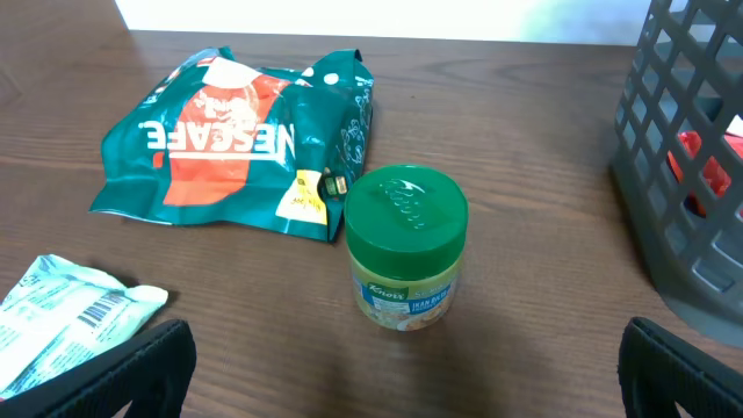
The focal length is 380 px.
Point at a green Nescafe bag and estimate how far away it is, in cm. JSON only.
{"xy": [236, 149], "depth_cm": 29.1}
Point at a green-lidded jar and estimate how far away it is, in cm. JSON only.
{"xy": [406, 201], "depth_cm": 20.0}
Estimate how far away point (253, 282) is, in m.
0.267
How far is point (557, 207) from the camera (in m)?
0.309
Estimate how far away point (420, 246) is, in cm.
18.1
